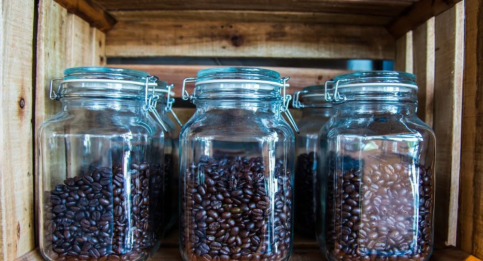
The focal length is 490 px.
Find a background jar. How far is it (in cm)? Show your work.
Position in the image: (308, 153)
Edge pixels: (304, 234), (312, 86)
Size in the image = sqrt((312 - 304)^2 + (234 - 86)^2) = 148 px
True size: about 19.3 cm
Distance from the camera = focal length * true size / size in the image = 490 * 19.3 / 148 = 63.9 cm
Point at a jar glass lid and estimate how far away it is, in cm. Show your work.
Position in the image: (105, 83)
Edge pixels: (51, 83), (165, 85)
Size in the image = sqrt((165 - 51)^2 + (85 - 83)^2) = 114 px
True size: about 12.8 cm
Distance from the camera = focal length * true size / size in the image = 490 * 12.8 / 114 = 55.0 cm
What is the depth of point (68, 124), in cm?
55.0
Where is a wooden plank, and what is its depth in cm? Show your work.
Position in the image: (248, 40)
Edge pixels: (106, 40), (393, 42)
Size in the image = sqrt((393 - 106)^2 + (42 - 40)^2) = 287 px
True size: about 40.4 cm
Distance from the camera = focal length * true size / size in the image = 490 * 40.4 / 287 = 69.0 cm
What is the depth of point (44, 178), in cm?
54.8
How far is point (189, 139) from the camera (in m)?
0.545
